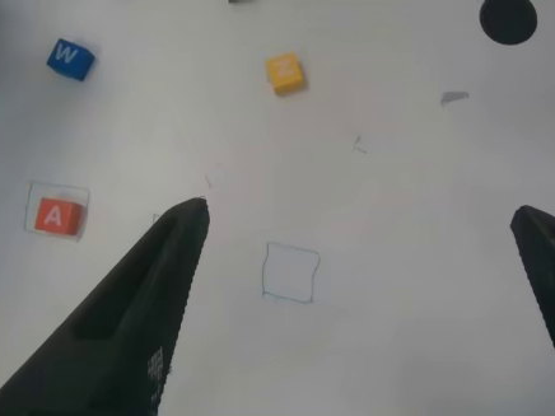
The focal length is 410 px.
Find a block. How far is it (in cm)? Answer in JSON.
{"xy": [71, 57], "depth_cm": 38.9}
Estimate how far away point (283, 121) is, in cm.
40.1
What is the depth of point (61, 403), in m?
0.066
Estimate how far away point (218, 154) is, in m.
0.395
